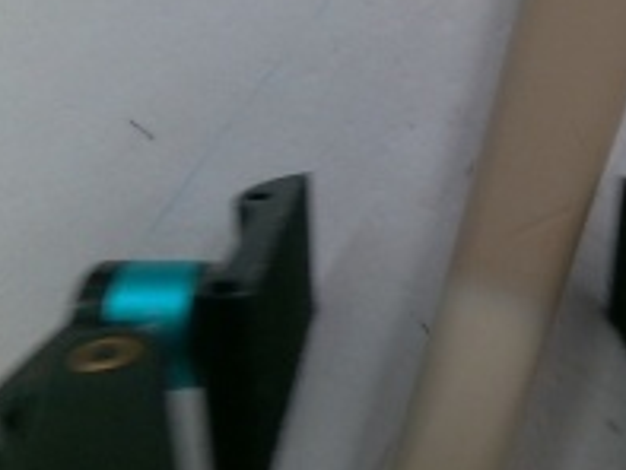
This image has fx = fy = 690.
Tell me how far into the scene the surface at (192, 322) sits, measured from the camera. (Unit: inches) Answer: Maybe 3 inches.
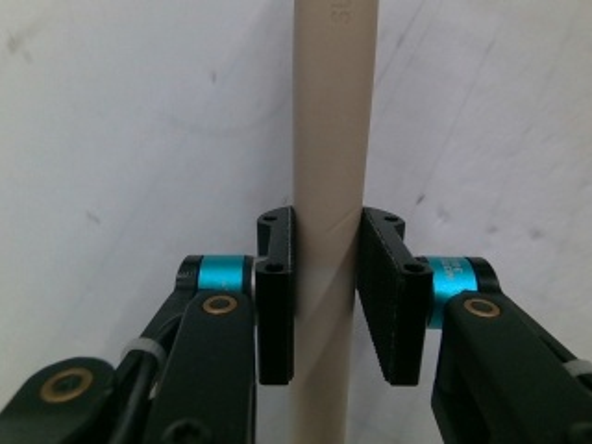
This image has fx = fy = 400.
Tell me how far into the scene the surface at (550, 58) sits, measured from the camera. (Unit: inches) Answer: Maybe 6 inches.
